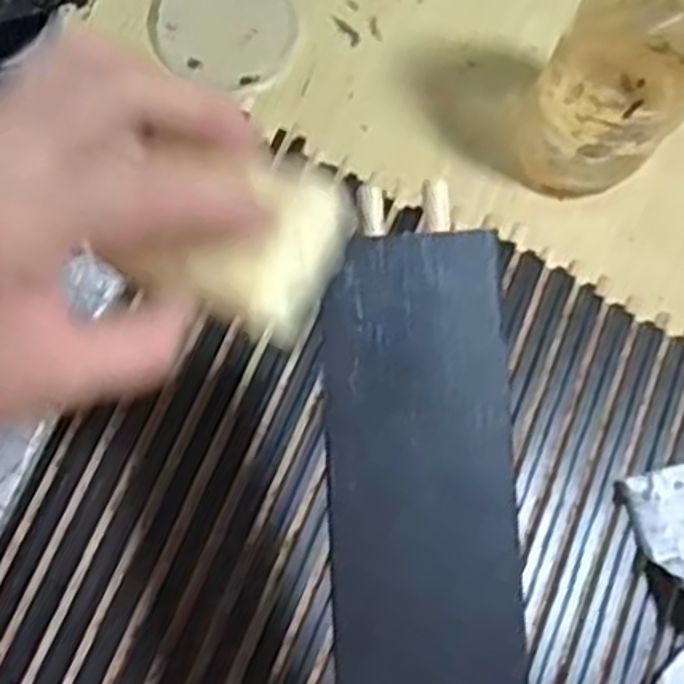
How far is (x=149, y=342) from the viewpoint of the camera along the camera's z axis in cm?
27.0

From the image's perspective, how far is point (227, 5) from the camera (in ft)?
1.78

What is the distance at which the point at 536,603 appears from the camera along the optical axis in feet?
1.39

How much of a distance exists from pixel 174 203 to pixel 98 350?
0.05m

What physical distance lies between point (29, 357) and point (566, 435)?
0.901ft

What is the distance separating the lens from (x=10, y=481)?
1.272 ft

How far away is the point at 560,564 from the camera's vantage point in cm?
42.9

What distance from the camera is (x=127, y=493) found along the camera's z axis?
40.6cm

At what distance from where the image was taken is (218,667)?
1.269ft

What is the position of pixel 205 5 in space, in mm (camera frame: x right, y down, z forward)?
(-81, -195, 540)

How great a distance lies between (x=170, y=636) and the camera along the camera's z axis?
387 millimetres

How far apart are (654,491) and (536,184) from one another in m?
0.19

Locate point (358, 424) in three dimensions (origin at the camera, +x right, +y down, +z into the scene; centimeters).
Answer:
(0.4, 2.5, 28.9)

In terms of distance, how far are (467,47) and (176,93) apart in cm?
34.9

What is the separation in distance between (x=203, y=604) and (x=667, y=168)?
0.36 metres

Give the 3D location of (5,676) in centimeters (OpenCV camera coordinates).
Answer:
(-14.1, 14.1, 37.6)

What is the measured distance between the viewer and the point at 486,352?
0.959 ft

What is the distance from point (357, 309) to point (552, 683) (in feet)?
0.70
